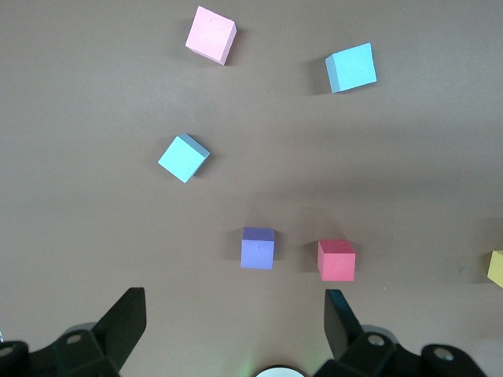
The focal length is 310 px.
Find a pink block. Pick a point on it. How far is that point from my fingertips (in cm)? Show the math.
Where the fingertips would meet: pixel (234, 307), depth ≈ 16.4 cm
Pink block: pixel (212, 34), depth ≈ 47.7 cm
Forward = object depth − fingertip depth = 47.7 − 16.4 = 31.3 cm
Right of the fingertips ≈ -5.5 cm
Down from the fingertips ≈ -31.0 cm
Distance = √(forward² + right² + down²) = √(31.3² + (-5.5)² + (-31.0)²) = 44.4 cm
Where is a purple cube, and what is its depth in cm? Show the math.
Position in the image: (257, 243)
Opposite edges: (256, 268), (258, 228)
Apparent span = √((258 − 256)² + (268 − 228)²) = 40 px
Actual span ≈ 7.9 cm
Depth = focal length × actual span / apparent span = 310 × 7.9 / 40 = 61.2 cm
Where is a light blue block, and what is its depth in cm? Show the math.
Position in the image: (185, 155)
Opposite edges: (169, 146), (197, 168)
Apparent span = √((197 − 169)² + (168 − 146)²) = 36 px
Actual span ≈ 6.0 cm
Depth = focal length × actual span / apparent span = 310 × 6.0 / 36 = 51.7 cm
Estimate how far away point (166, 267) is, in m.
0.66
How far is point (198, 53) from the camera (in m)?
0.52
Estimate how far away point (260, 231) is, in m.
0.61
